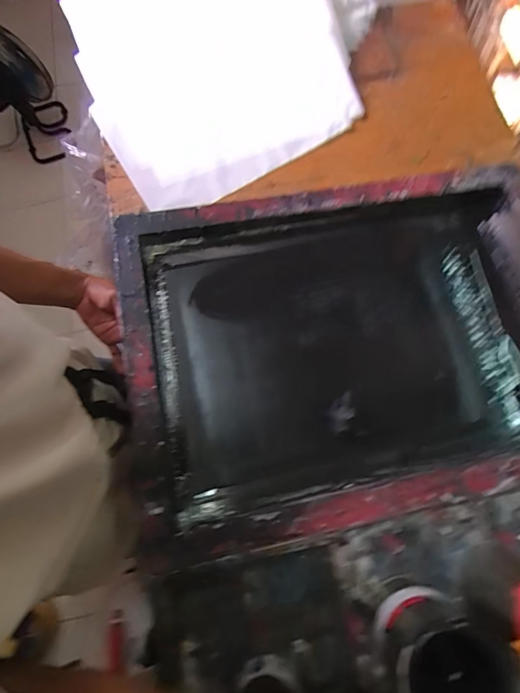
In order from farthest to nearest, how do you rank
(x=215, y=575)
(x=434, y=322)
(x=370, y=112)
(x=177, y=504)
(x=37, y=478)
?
(x=370, y=112), (x=434, y=322), (x=215, y=575), (x=177, y=504), (x=37, y=478)

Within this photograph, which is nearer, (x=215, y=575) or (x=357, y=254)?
(x=215, y=575)

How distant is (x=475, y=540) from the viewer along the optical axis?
0.553 metres

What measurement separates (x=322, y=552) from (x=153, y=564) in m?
0.219

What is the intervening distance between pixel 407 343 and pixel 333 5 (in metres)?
0.659

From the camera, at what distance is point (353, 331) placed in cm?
57.7

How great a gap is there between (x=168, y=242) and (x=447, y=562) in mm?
576

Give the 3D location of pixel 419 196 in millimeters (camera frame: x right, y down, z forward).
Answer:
(254, -241, 633)

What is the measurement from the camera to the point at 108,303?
586 mm

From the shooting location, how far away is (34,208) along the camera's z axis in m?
1.537

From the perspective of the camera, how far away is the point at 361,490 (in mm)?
515

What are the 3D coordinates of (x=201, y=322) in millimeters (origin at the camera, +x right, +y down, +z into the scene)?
(-84, -35, 574)

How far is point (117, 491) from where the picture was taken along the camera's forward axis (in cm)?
49.1

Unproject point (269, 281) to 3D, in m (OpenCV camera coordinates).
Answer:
(0.014, -0.099, 0.599)

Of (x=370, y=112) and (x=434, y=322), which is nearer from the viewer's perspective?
(x=434, y=322)

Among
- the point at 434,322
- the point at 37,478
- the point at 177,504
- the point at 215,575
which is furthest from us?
the point at 434,322

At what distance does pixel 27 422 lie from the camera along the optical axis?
0.999 ft

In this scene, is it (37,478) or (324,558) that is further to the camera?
(324,558)

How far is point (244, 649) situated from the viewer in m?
0.526

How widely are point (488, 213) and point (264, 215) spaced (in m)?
0.369

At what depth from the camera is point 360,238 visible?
61.9 cm

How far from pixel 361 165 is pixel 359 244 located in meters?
0.183

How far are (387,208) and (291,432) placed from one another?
14.89 inches
